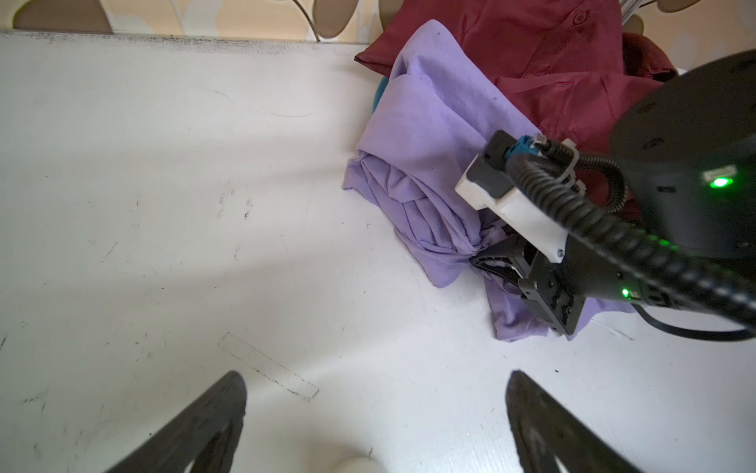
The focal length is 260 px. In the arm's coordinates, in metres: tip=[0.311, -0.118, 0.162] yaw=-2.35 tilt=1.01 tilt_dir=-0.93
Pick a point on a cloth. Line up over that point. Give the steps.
Cloth: pixel (442, 109)
Going straight down, the gripper lands at: (333, 395)
Offset right in the picture ≈ 0.073 m
Offset up in the picture ≈ 0.212 m
Picture right, in the arm's axes = (cos(yaw), sin(yaw)) = (cos(-2.35), sin(-2.35)) = (-0.703, -0.711)
Picture up, in the arm's axes = (-sin(yaw), cos(yaw)) = (0.711, -0.703)
Move = offset right × picture right + offset up × picture up = 0.073 × (-0.703, -0.711) + 0.212 × (0.711, -0.703) = (0.099, -0.201) m
New position = tip + move = (0.311, -0.118) + (0.099, -0.201) = (0.410, -0.319) m
Distance to move = √(0.099² + (-0.201)²) = 0.224 m
Lined up to begin with (within 0.02 m)? 0.224 ≥ 0.02, so no
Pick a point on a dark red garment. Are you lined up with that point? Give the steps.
Dark red garment: pixel (552, 51)
Going straight down, the gripper lands at: (333, 395)
Offset right in the picture ≈ 0.217 m
Offset up in the picture ≈ 0.321 m
Picture right, in the arm's axes = (cos(yaw), sin(yaw)) = (cos(-2.35), sin(-2.35)) = (-0.703, -0.711)
Picture up, in the arm's axes = (-sin(yaw), cos(yaw)) = (0.711, -0.703)
Move = offset right × picture right + offset up × picture up = 0.217 × (-0.703, -0.711) + 0.321 × (0.711, -0.703) = (0.076, -0.380) m
New position = tip + move = (0.311, -0.118) + (0.076, -0.380) = (0.387, -0.498) m
Distance to move = √(0.076² + (-0.380)²) = 0.388 m
Lined up (within 0.02 m)? 0.388 ≥ 0.02, so no
